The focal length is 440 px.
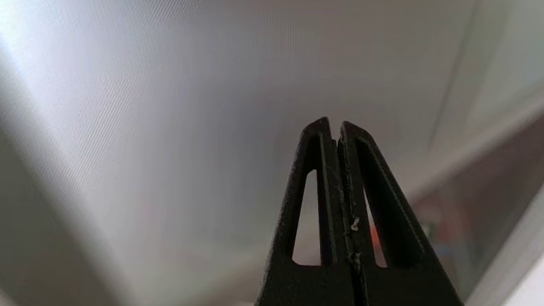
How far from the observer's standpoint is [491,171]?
606mm

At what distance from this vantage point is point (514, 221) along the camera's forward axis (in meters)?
0.681

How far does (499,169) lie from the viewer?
23.65 inches

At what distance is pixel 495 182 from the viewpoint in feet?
2.038

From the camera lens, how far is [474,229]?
0.712 m

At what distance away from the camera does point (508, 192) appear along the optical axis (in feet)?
2.073
